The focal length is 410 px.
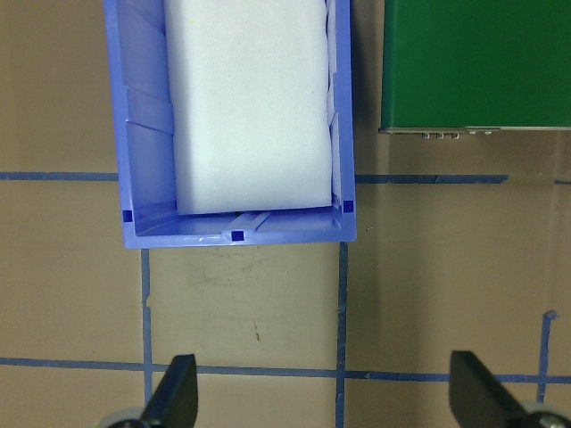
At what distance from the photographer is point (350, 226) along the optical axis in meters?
0.336

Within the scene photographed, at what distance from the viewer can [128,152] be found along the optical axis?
1.149 ft

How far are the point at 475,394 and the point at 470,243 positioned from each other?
384mm

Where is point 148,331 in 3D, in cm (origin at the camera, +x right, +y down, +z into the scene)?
(-17.3, 14.4, 50.8)

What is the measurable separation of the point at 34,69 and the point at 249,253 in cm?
33.4

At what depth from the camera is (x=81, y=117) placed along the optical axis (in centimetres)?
48.7

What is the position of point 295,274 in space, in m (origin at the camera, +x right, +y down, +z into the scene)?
(0.008, 0.071, 0.489)

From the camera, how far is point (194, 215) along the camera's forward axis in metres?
0.454

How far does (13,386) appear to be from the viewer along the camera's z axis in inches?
20.78

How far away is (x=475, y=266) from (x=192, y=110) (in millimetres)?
363

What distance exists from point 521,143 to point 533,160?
23mm

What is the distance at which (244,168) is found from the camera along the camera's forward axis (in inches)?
17.41

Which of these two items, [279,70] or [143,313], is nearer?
[279,70]

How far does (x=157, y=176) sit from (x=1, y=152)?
0.243 meters

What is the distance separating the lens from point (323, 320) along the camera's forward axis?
1.615ft

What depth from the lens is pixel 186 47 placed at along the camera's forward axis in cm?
43.4

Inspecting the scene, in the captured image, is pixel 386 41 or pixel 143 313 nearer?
pixel 386 41

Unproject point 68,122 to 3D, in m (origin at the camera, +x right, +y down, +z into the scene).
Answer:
(-0.262, -0.109, 0.489)

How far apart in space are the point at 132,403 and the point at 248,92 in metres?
0.407

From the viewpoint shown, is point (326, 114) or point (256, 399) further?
point (256, 399)

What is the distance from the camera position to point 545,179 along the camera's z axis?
46.1 centimetres
